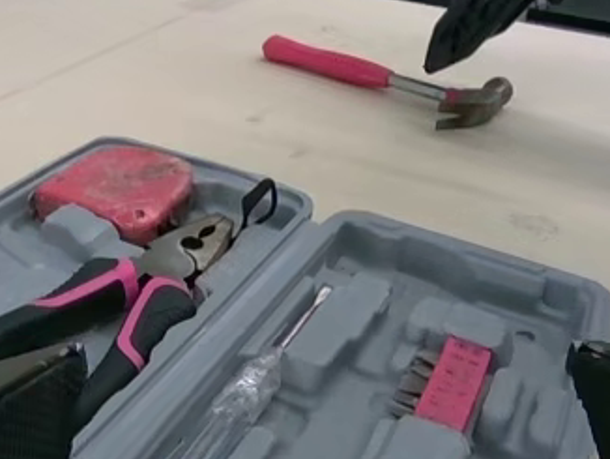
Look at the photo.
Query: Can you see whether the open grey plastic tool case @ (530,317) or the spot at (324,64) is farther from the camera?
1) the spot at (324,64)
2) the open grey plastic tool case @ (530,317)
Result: 1)
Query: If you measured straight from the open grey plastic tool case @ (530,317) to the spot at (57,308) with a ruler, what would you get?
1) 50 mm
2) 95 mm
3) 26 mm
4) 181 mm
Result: 4)
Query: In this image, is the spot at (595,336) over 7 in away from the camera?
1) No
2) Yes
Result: 2)
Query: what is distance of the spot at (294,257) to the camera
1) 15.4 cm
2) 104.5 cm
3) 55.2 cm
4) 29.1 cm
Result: 4)
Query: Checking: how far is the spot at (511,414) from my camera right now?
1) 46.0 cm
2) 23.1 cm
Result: 2)
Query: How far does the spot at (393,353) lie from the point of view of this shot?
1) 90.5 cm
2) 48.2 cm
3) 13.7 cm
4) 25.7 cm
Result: 4)
